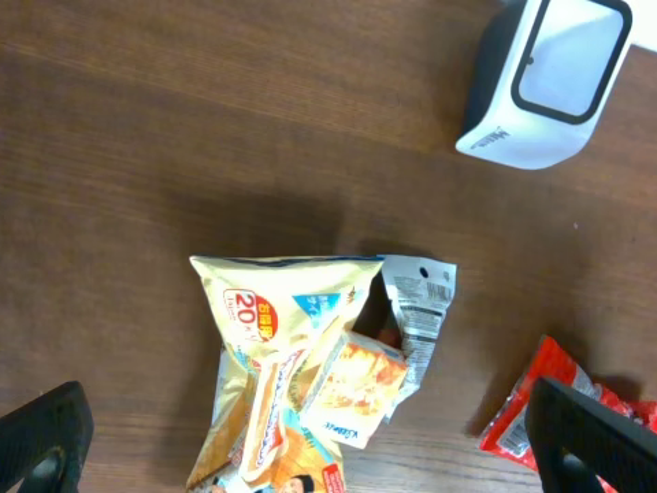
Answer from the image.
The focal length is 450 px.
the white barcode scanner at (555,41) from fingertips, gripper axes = right 17.2 cm, then up 6.6 cm, then forward 27.3 cm
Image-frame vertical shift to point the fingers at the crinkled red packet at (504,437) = down
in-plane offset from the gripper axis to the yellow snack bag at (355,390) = right 3.0 cm, then down 15.4 cm
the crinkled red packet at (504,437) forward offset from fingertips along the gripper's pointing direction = 20.4 cm
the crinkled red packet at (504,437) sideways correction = right 16.8 cm
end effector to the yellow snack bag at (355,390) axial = 16.3 cm
